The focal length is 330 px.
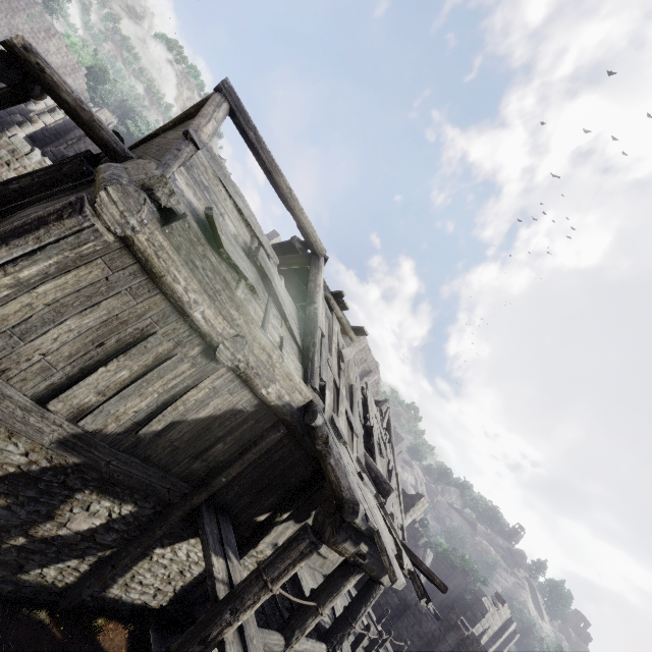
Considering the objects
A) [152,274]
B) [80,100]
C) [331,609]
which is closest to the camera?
[152,274]

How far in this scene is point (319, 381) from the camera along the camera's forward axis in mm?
7703

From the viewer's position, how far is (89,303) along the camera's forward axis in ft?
13.4

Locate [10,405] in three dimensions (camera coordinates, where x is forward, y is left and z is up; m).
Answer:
(4.00, 3.87, -0.98)

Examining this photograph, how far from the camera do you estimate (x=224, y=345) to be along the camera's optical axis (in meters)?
5.22

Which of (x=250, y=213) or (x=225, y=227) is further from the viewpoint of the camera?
(x=250, y=213)

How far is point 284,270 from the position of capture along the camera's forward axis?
12477 mm

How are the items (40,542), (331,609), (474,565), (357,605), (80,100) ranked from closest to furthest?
(40,542), (80,100), (357,605), (331,609), (474,565)

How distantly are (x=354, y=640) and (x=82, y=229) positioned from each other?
38.2 ft

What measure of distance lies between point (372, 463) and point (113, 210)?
893 cm

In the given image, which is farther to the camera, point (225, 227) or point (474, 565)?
point (474, 565)

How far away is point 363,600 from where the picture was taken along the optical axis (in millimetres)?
7957

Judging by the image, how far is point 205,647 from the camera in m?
4.62

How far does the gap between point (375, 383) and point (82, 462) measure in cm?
3437

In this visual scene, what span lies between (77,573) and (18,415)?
3.56 metres

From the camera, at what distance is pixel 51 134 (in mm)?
24500

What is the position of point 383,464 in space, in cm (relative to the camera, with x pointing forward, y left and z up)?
(1203, -212, -509)

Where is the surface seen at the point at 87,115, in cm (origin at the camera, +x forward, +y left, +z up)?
(668, 489, 431)

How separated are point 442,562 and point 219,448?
37.2 metres

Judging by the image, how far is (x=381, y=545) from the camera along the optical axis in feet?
17.5

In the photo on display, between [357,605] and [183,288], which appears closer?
[183,288]

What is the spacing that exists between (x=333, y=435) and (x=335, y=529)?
5.72 ft

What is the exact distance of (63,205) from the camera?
3.51 metres
